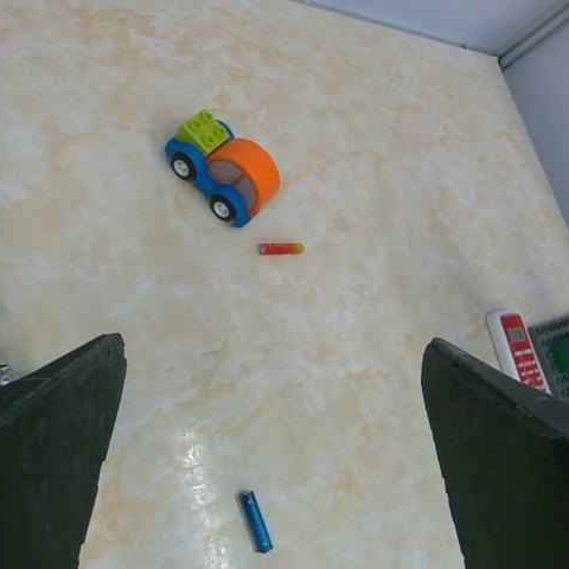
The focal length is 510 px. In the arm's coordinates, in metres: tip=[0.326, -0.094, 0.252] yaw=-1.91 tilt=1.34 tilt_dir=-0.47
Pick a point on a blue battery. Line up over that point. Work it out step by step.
Blue battery: pixel (250, 506)
Spot straight below the gripper: (90, 448)
Gap right in the image: about 0.118 m
Gap up in the image: about -0.034 m
Image right, in the arm's axes = (cos(yaw), sin(yaw)) = (cos(-1.91), sin(-1.91)) = (-0.333, -0.943)
Image up, in the arm's axes = (-sin(yaw), cos(yaw)) = (0.943, -0.333)
Move = gap right * image right + gap up * image up = 0.118 * (-0.333, -0.943) + (-0.034) * (0.943, -0.333) = (-0.071, -0.100) m
Goal = tip + move = (0.326, -0.094) + (-0.071, -0.100) = (0.255, -0.194) m
Length of the move = sqrt((-0.071)^2 + (-0.100)^2) = 0.123 m
Lined up before moving (within 0.02 m)? 0.123 >= 0.02, so no
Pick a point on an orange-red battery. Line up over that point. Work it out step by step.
Orange-red battery: pixel (268, 248)
Spot straight below the gripper: (90, 448)
Gap right in the image: about 0.127 m
Gap up in the image: about 0.180 m
Image right, in the arm's axes = (cos(yaw), sin(yaw)) = (cos(-1.91), sin(-1.91)) = (-0.333, -0.943)
Image up, in the arm's axes = (-sin(yaw), cos(yaw)) = (0.943, -0.333)
Move = gap right * image right + gap up * image up = 0.127 * (-0.333, -0.943) + 0.180 * (0.943, -0.333) = (0.127, -0.180) m
Goal = tip + move = (0.326, -0.094) + (0.127, -0.180) = (0.453, -0.274) m
Length of the move = sqrt(0.127^2 + (-0.180)^2) = 0.220 m
Lined up before moving (within 0.02 m)? 0.220 >= 0.02, so no
